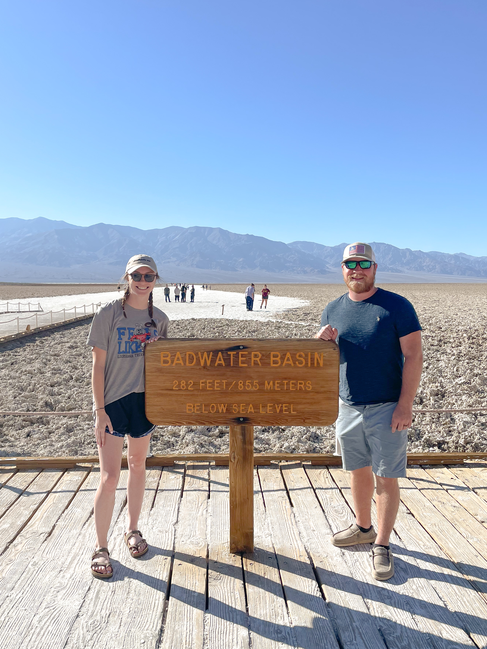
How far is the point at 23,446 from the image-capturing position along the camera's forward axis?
634cm

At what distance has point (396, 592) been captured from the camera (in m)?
2.51

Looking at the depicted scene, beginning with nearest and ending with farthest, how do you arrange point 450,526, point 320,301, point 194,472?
point 450,526
point 194,472
point 320,301

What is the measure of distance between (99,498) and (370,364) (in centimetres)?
183

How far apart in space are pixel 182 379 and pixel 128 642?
1.33 metres

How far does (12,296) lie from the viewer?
44.7 metres

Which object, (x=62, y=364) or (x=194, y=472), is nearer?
(x=194, y=472)

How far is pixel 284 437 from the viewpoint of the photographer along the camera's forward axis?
6768 mm

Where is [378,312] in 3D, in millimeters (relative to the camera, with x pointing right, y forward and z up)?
(800, 2580, 68)

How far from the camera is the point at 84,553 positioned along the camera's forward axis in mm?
2800

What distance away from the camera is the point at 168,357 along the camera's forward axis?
2547 mm

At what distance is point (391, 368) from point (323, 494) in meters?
1.50

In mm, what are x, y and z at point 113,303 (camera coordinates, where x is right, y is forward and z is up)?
(-807, 2688, 131)

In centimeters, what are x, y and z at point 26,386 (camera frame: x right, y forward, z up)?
(-463, 918, -133)

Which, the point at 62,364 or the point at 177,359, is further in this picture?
the point at 62,364

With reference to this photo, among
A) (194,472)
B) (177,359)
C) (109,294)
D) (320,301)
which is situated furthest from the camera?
(109,294)

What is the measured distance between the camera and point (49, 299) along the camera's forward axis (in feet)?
125

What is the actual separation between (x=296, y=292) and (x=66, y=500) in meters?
59.4

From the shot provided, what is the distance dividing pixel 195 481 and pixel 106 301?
31929 millimetres

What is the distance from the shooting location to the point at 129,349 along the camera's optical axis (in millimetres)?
2650

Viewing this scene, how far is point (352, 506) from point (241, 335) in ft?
40.7

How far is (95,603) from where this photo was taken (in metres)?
2.37

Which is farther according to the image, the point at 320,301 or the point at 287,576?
the point at 320,301
